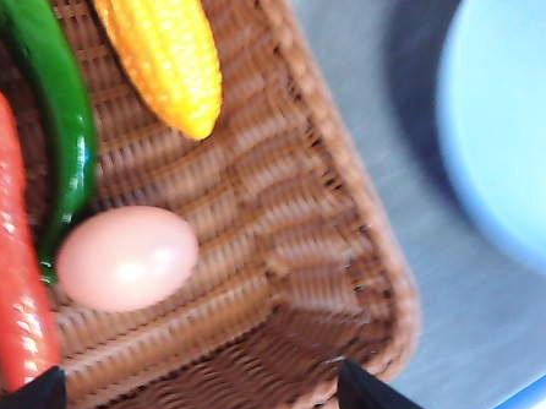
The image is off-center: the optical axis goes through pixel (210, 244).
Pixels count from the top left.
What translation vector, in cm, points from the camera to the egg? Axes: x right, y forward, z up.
[-3.2, 22.3, -0.5]
